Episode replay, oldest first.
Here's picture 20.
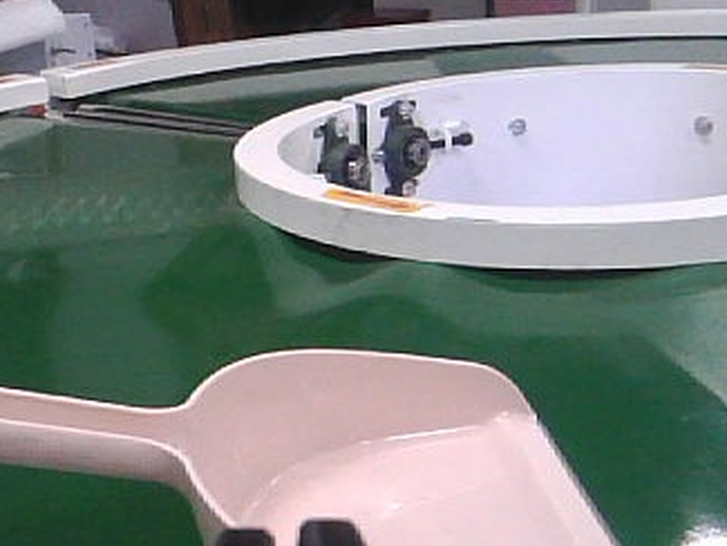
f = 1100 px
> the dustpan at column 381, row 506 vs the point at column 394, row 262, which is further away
Looks like the point at column 394, row 262.
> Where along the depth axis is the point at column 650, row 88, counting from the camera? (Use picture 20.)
Approximately 1251 millimetres.
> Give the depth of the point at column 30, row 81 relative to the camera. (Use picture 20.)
About 1443 millimetres.
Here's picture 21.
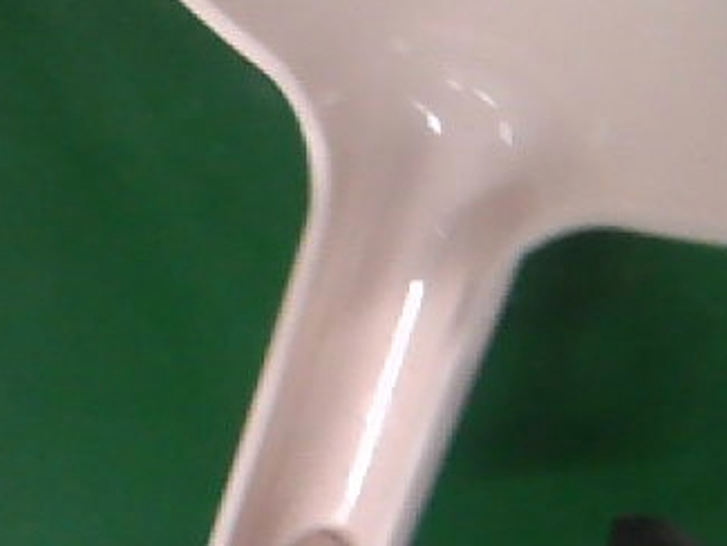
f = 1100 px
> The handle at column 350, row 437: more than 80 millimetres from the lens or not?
Yes
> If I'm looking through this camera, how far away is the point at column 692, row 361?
Around 216 millimetres.
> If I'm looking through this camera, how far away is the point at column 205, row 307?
The point at column 205, row 307 sits about 276 millimetres away.
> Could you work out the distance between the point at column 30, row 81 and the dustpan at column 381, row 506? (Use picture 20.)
Around 1142 millimetres, point to point.
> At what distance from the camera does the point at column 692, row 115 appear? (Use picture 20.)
Close to 1233 millimetres.
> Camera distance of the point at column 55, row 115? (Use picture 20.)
It's 1403 millimetres away.
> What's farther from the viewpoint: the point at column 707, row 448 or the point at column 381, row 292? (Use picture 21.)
The point at column 707, row 448 is farther.
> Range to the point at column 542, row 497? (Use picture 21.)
250 millimetres or so.
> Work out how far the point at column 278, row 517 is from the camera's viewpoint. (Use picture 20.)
The depth is 442 millimetres.
